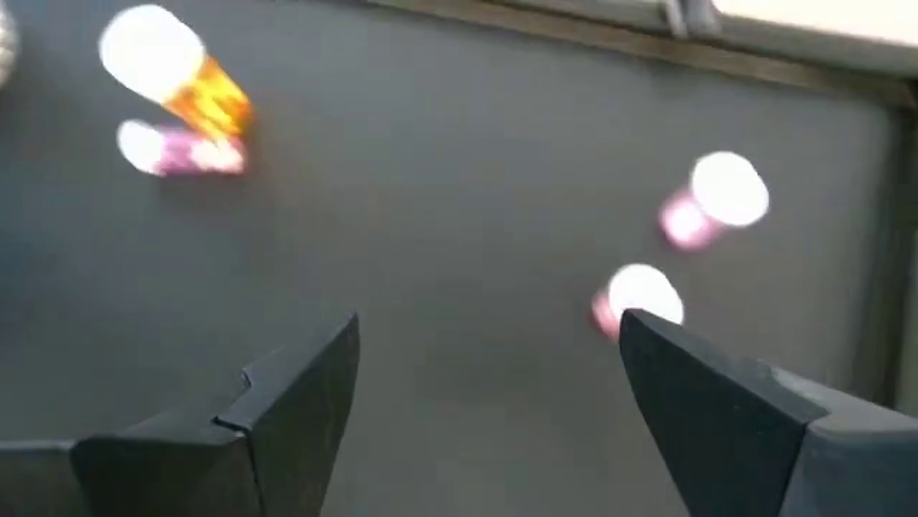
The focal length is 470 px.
Query: How far in front of the end effector tip, along its axis, is the white cap located at (x=727, y=185)? Tell me briefly.
Result: 0.104 m forward.
Query: Is the white cap located at (x=727, y=185) rightward of where the gripper currently is? Yes or no?
Result: yes
